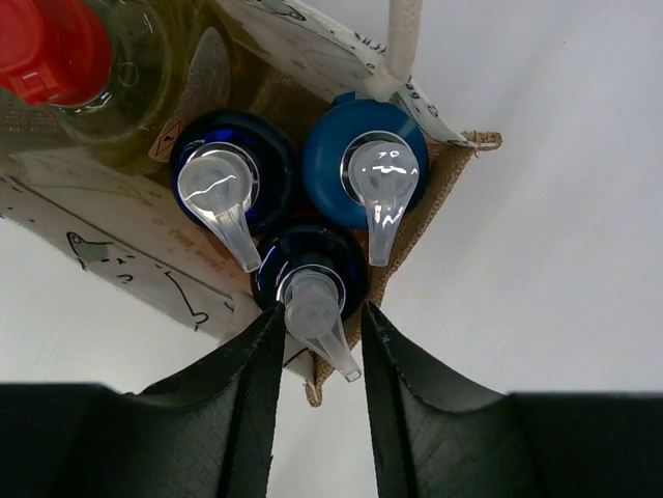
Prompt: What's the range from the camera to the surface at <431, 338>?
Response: Seen from the camera, the surface at <431, 338> lies at a depth of 34.9 centimetres.

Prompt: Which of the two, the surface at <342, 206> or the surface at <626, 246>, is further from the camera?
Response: Between the surface at <626, 246> and the surface at <342, 206>, the one that lies farther from the camera is the surface at <626, 246>.

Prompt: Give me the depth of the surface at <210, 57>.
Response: The distance between the camera and the surface at <210, 57> comes out to 19.1 centimetres.

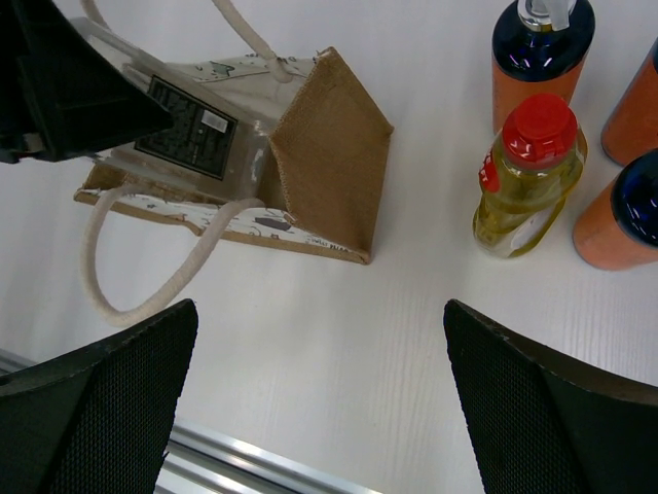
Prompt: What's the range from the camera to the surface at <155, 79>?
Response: Seen from the camera, the surface at <155, 79> lies at a depth of 29.5 centimetres.

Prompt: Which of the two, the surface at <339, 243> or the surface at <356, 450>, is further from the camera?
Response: Between the surface at <356, 450> and the surface at <339, 243>, the one that lies farther from the camera is the surface at <356, 450>.

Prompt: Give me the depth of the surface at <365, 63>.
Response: The distance between the camera and the surface at <365, 63> comes out to 42.6 centimetres.

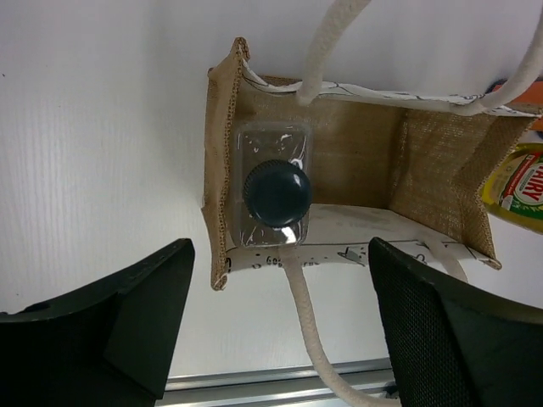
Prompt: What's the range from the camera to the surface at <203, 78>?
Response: Seen from the camera, the surface at <203, 78> lies at a depth of 31.0 centimetres.

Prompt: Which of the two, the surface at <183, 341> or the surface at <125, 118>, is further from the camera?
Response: Between the surface at <125, 118> and the surface at <183, 341>, the one that lies farther from the camera is the surface at <183, 341>.

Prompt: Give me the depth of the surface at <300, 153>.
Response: The distance between the camera and the surface at <300, 153> comes out to 18.2 centimetres.

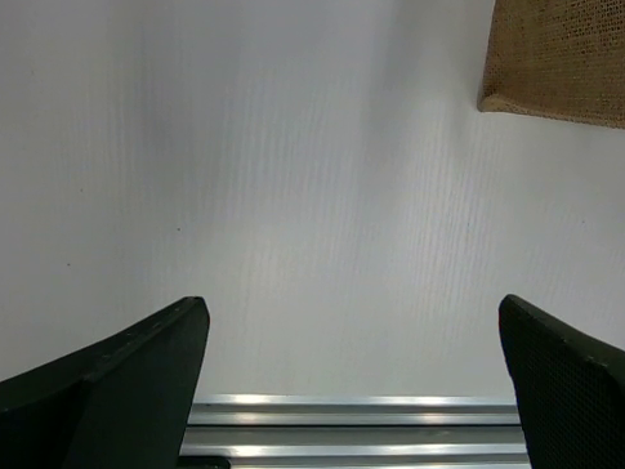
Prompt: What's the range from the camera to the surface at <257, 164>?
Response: Seen from the camera, the surface at <257, 164> lies at a depth of 31.0 centimetres.

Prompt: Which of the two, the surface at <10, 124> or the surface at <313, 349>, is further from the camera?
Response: Between the surface at <313, 349> and the surface at <10, 124>, the one that lies farther from the camera is the surface at <313, 349>.

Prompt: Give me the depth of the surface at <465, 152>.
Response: The distance between the camera and the surface at <465, 152> comes out to 32.0 centimetres.

